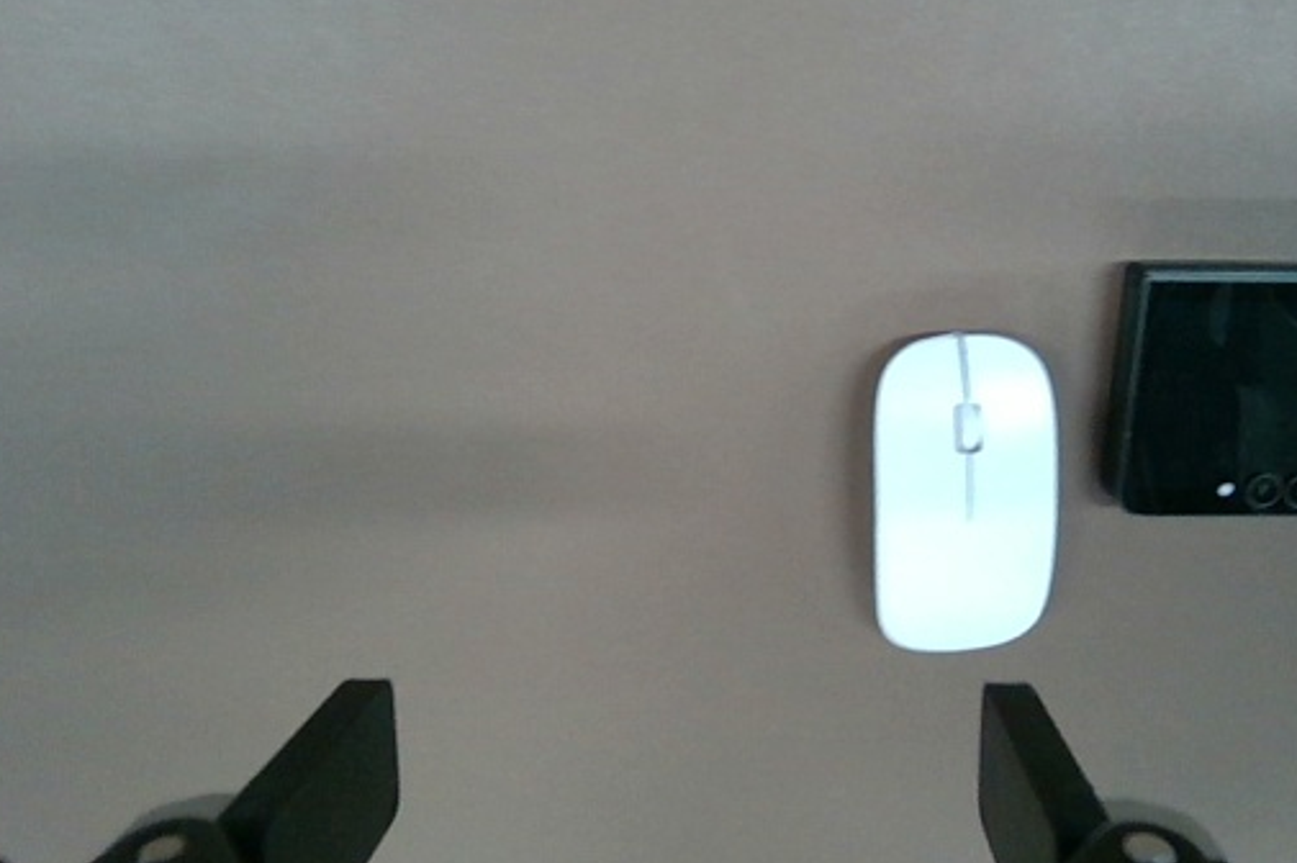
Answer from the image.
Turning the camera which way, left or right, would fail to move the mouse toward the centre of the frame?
Left
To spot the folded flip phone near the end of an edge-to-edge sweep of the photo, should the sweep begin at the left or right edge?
Left
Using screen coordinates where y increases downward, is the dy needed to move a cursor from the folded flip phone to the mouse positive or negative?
Positive
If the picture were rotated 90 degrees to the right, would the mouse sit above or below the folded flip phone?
Above
